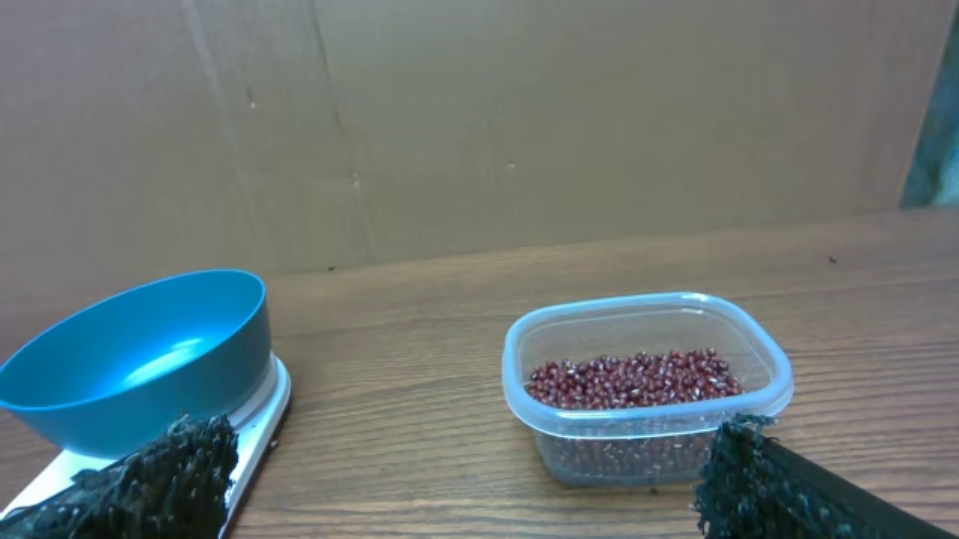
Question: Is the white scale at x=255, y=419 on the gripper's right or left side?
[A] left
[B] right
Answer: [A] left

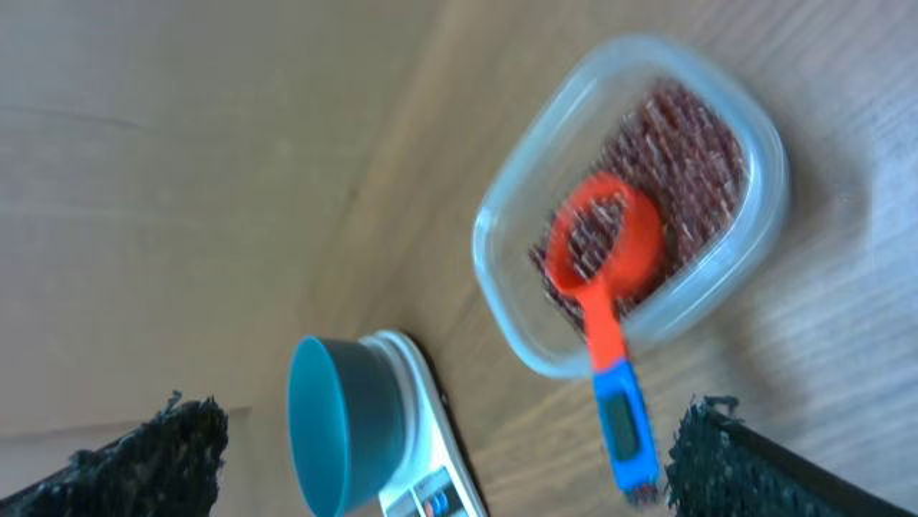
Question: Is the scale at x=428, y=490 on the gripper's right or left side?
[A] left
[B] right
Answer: [A] left

